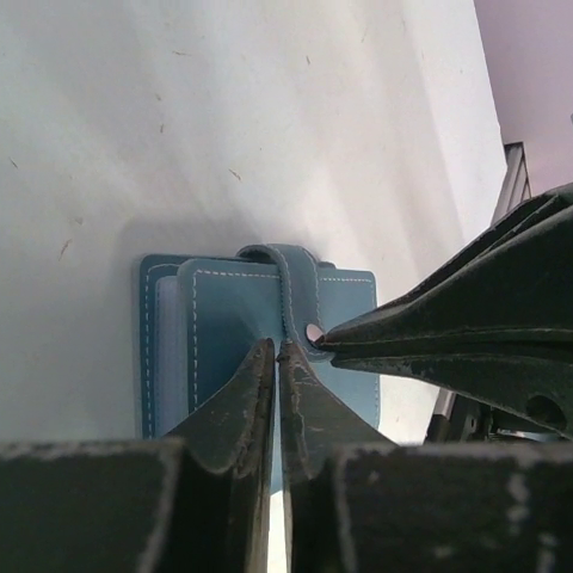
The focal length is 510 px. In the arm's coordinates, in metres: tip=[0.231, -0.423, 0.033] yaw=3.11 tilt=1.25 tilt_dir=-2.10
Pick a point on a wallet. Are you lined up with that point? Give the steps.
Wallet: pixel (220, 303)
Where the gripper would land if it went straight down: (275, 349)
Error right in the image ≈ -0.019 m
Error up in the image ≈ 0.012 m
Image right, in the arm's axes = (cos(yaw), sin(yaw)) = (cos(3.11), sin(3.11)) = (-1.000, 0.032)
Image up, in the arm's axes = (-sin(yaw), cos(yaw)) = (-0.032, -1.000)
Move = error right × image right + error up × image up = -0.019 × (-1.000, 0.032) + 0.012 × (-0.032, -1.000) = (0.019, -0.013) m
Target = tip + move = (0.231, -0.423) + (0.019, -0.013) = (0.250, -0.436) m
Length of the move = √(0.019² + (-0.013)²) = 0.023 m
Lined up (within 0.02 m)? 0.023 ≥ 0.02, so no
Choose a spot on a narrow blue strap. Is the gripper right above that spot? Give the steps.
Narrow blue strap: pixel (290, 257)
Where the gripper would land if it went straight down: (275, 349)
Error right in the image ≈ 0.012 m
Error up in the image ≈ 0.029 m
Image right, in the arm's axes = (cos(yaw), sin(yaw)) = (cos(3.11), sin(3.11)) = (-1.000, 0.032)
Image up, in the arm's axes = (-sin(yaw), cos(yaw)) = (-0.032, -1.000)
Move = error right × image right + error up × image up = 0.012 × (-1.000, 0.032) + 0.029 × (-0.032, -1.000) = (-0.013, -0.029) m
Target = tip + move = (0.231, -0.423) + (-0.013, -0.029) = (0.218, -0.452) m
Length of the move = √((-0.013)² + (-0.029)²) = 0.032 m
Lined up (within 0.02 m)? 0.032 ≥ 0.02, so no
